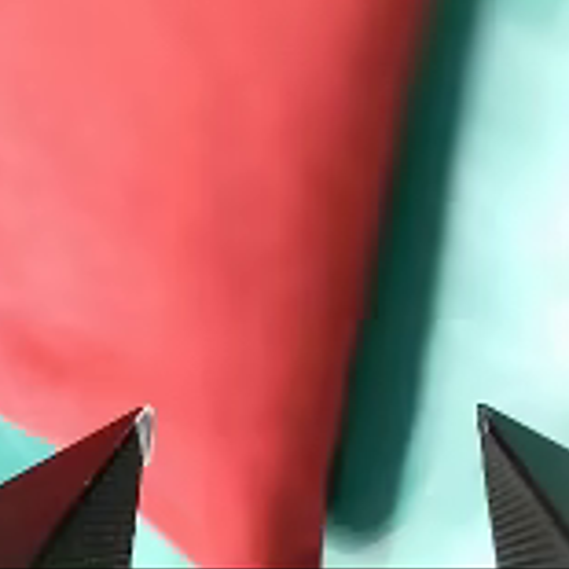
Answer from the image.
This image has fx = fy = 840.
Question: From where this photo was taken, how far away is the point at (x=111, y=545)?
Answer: I'd say 14.6 cm.

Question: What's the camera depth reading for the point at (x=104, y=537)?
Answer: Approximately 14.1 cm.

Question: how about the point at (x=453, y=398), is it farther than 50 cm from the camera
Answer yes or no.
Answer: no

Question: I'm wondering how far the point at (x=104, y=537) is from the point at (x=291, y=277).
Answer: That's roughly 9.3 cm.

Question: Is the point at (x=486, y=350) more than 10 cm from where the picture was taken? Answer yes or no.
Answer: yes

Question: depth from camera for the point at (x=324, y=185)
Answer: That's 20.1 cm.

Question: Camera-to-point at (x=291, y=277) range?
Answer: Approximately 21.6 cm.

